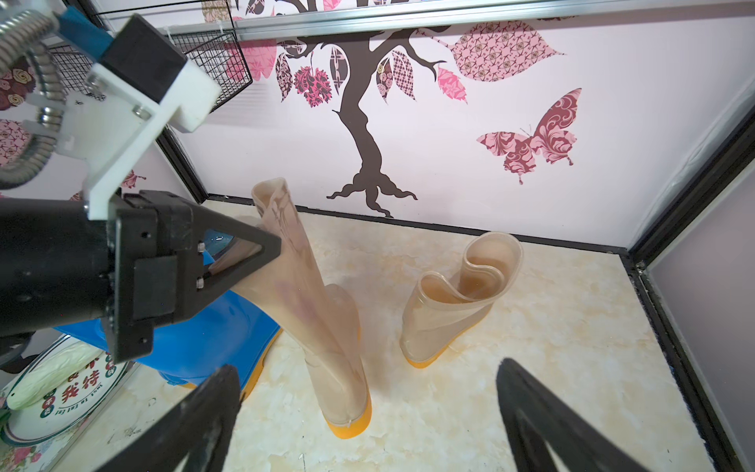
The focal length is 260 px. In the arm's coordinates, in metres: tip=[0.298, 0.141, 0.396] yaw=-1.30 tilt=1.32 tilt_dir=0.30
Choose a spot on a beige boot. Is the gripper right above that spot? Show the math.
Beige boot: pixel (446, 307)
Going straight down, the gripper lands: below the picture
Offset right in the picture ≈ 0.060 m
Offset up in the picture ≈ 0.103 m
Picture right, in the arm's axes = (cos(yaw), sin(yaw)) = (cos(-1.30), sin(-1.30)) = (0.267, -0.964)
Picture up, in the arm's axes = (-sin(yaw), cos(yaw)) = (0.964, 0.267)
Move = offset right × picture right + offset up × picture up = 0.060 × (0.267, -0.964) + 0.103 × (0.964, 0.267) = (0.115, -0.030) m
Target = tip + move = (0.298, 0.141) + (0.115, -0.030) = (0.413, 0.111) m
Distance to move = √(0.115² + (-0.030)²) = 0.119 m
Lined up (within 0.02 m)? 0.119 ≥ 0.02, so no
